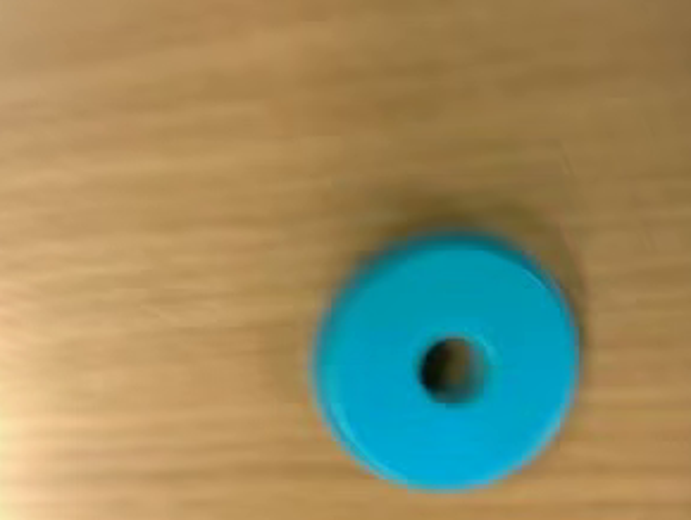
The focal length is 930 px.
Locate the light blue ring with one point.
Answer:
(387,392)

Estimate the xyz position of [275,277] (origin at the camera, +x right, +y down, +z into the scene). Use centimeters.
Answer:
(-1.8, 0.5, 23.1)

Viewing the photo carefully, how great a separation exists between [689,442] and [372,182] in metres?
0.10

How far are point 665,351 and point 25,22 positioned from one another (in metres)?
0.18

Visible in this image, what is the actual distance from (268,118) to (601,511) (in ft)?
0.43

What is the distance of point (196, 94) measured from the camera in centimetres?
22.6

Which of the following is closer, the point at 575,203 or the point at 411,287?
the point at 411,287

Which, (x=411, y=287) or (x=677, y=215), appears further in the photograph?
(x=677, y=215)

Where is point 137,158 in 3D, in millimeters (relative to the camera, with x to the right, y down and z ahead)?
(-51, -25, 225)

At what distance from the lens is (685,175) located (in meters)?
0.24

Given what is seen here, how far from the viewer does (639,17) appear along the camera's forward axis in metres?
0.23

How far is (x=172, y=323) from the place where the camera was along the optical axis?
22.9 centimetres

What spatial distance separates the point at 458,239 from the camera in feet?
0.72

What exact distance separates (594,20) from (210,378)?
0.412 feet

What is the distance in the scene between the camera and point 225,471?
0.765ft

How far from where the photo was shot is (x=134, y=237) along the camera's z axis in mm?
227

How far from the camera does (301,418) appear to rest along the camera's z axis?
0.767 ft
